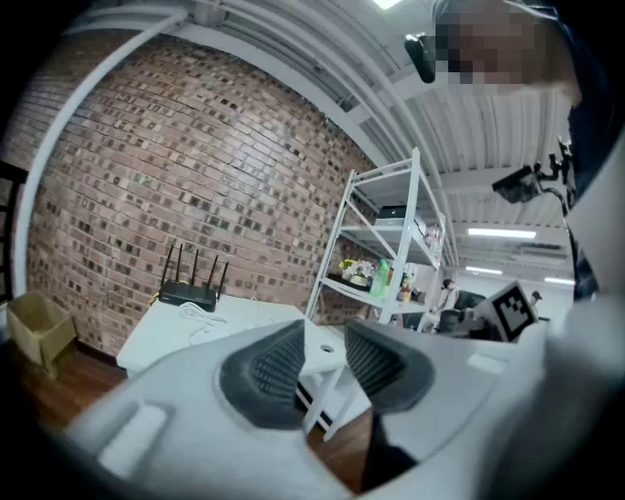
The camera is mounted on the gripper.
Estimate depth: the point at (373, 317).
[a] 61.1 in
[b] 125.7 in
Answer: a
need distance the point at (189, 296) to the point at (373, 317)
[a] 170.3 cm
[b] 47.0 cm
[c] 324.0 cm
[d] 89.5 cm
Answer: a
